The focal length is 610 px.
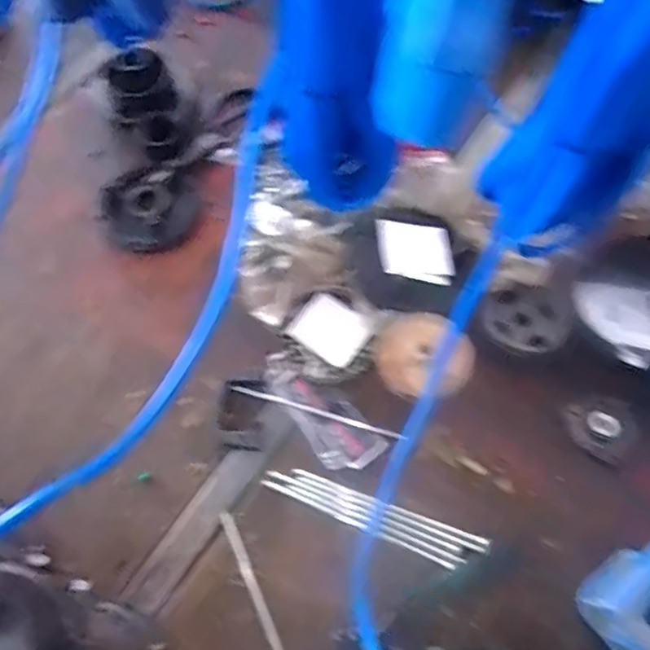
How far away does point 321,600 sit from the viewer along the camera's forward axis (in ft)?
1.777

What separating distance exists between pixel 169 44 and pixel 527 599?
72.0 cm

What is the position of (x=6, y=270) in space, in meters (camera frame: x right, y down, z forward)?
(-0.364, -0.063, 0.694)

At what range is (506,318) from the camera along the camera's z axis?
641mm

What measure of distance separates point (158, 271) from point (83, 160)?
0.183 metres

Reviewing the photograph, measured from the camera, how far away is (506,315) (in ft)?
2.105

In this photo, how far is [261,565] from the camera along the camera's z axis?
0.555 metres

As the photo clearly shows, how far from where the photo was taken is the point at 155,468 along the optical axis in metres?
0.602

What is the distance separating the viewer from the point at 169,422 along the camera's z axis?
61.7 centimetres

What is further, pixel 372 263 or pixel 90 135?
pixel 90 135

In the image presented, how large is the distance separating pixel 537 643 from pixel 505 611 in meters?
0.035

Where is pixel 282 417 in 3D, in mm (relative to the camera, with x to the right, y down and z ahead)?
(-43, 93, 614)

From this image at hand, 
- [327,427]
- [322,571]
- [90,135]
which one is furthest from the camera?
[90,135]

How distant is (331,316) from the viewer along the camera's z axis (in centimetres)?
63.9

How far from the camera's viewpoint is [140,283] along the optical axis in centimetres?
67.1

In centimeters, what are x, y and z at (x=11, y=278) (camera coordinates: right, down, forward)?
(-36.0, -5.4, 69.9)

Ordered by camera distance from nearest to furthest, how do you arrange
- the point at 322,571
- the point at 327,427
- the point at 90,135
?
the point at 322,571, the point at 327,427, the point at 90,135

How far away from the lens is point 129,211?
2.294ft

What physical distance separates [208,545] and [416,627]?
20.1 cm

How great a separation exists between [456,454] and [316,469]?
13.9 cm

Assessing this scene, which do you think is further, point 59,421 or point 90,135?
point 90,135

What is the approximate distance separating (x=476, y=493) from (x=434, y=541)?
0.066m

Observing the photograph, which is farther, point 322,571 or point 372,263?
point 372,263
